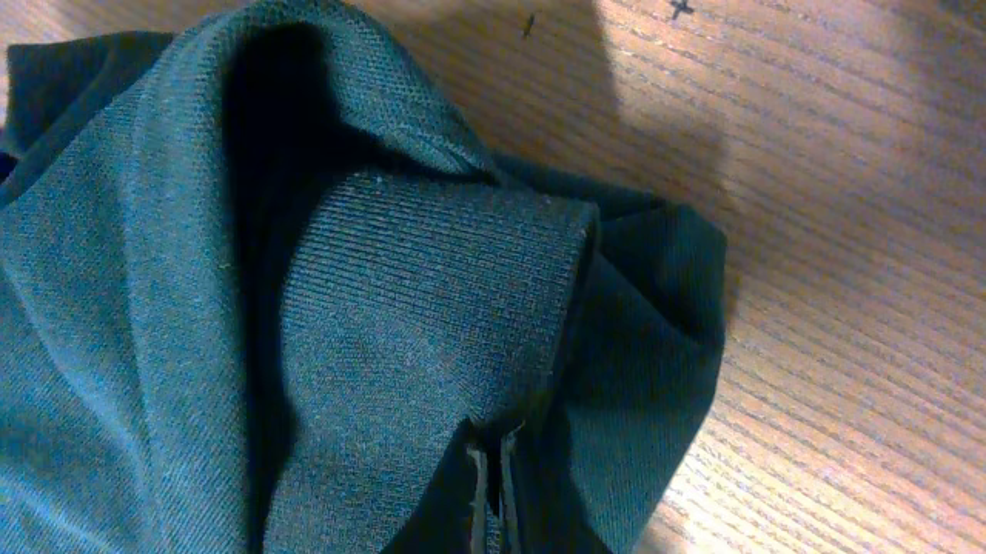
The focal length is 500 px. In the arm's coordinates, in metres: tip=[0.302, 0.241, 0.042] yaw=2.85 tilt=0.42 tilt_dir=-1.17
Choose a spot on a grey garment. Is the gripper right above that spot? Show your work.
Grey garment: at (319, 293)
Where the gripper would land: (539, 376)
Error right in the image: about -0.034 m
Error up in the image: about 0.030 m
Image right, in the arm's axes = (cos(yaw), sin(yaw)) = (cos(2.85), sin(2.85)) = (-0.958, 0.287)
Image up, in the arm's axes = (-sin(yaw), cos(yaw)) = (-0.287, -0.958)
Move = error right * image right + error up * image up = -0.034 * (-0.958, 0.287) + 0.030 * (-0.287, -0.958) = (0.024, -0.038) m
Target = tip + move = (0.302, 0.241) + (0.024, -0.038) = (0.326, 0.203) m
Distance to move = sqrt(0.024^2 + (-0.038)^2) = 0.045 m
Lined up (within 0.02 m)? 0.045 >= 0.02, so no
